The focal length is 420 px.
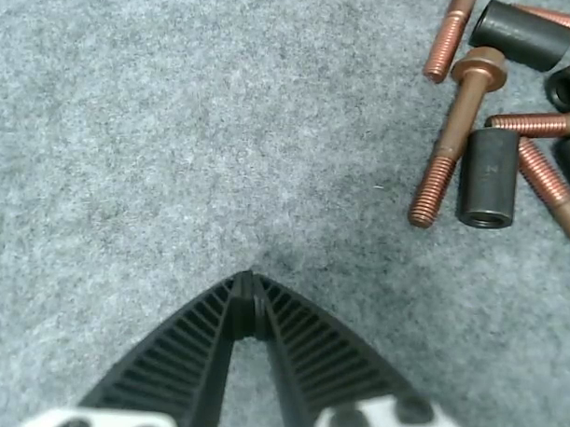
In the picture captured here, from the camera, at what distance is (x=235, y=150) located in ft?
0.556

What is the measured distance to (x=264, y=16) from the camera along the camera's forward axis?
0.616 feet

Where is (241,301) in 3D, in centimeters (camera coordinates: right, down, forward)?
(-1.2, 2.5, 11.7)

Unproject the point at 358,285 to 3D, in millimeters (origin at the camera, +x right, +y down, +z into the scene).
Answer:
(27, 27, 155)

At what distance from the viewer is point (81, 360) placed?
0.146 meters

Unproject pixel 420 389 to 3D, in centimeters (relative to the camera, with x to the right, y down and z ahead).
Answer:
(4.6, 6.0, 14.5)

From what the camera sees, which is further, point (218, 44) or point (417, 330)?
point (218, 44)

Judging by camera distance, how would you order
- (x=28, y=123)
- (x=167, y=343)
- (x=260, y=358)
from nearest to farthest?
(x=167, y=343) → (x=260, y=358) → (x=28, y=123)

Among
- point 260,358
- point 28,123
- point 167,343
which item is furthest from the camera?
point 28,123

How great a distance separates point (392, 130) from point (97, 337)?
13.7 cm

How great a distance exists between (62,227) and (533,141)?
0.617 feet

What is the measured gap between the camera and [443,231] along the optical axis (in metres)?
0.161

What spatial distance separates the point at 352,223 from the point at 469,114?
6.1cm

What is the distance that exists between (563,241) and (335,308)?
0.294 feet

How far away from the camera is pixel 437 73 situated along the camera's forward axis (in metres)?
0.173

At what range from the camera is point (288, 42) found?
184mm

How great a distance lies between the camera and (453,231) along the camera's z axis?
16.1 centimetres

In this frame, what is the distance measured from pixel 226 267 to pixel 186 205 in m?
0.029

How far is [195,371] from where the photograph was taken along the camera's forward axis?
0.089 metres

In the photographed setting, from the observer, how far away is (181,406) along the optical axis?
0.079 m

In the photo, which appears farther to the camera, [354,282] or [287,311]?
[354,282]

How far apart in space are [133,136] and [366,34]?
0.109m

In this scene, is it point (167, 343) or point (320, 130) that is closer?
point (167, 343)
